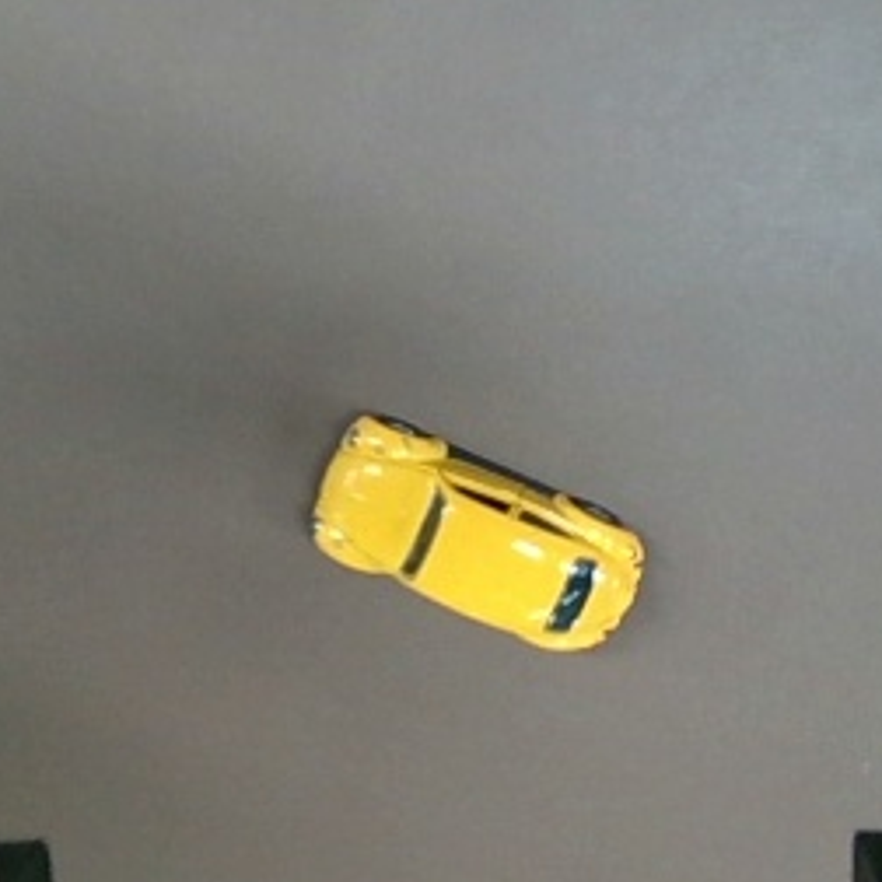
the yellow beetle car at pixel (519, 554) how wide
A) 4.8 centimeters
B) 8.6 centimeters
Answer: A)
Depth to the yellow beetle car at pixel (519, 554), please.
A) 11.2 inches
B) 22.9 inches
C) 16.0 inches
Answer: C)
